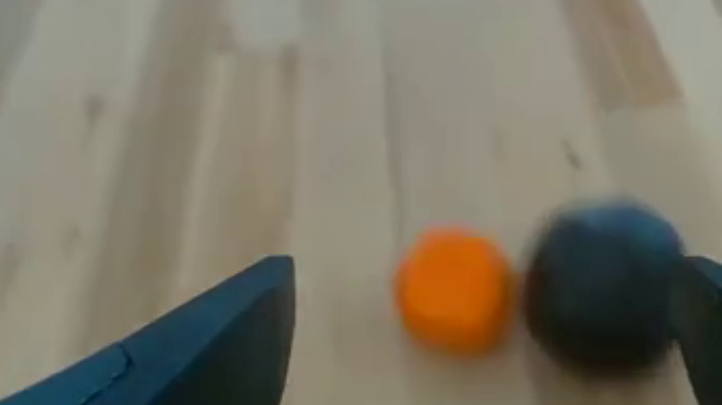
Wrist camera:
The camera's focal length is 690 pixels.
**Question:** Would the near-black fruit seen at 604,285 have to shift to the right or to the left to be centred horizontally in the shot?
**Answer:** left

**Question:** For the small orange fruit seen at 455,291 to end up at the near-black fruit seen at 604,285, does it shift right or left?
**Answer:** right

**Question:** Is the small orange fruit seen at 455,291 more than 7 cm wide from edge to edge? (yes/no)
**Answer:** No.

